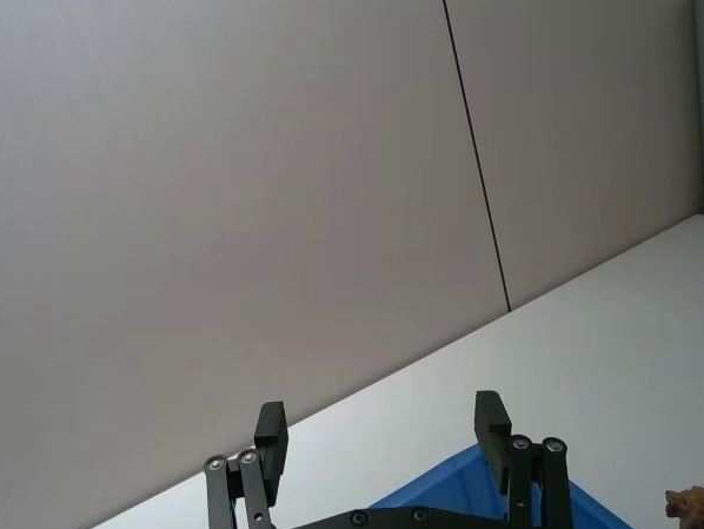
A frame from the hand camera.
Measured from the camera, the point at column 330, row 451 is 52 centimeters away.
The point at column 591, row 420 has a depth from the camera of 45 centimeters.
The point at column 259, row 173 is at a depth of 51 centimeters.
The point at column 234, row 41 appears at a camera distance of 48 centimeters.
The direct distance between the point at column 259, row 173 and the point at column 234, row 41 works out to 14 centimeters.
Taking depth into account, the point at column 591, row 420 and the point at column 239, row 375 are 38 centimeters apart.
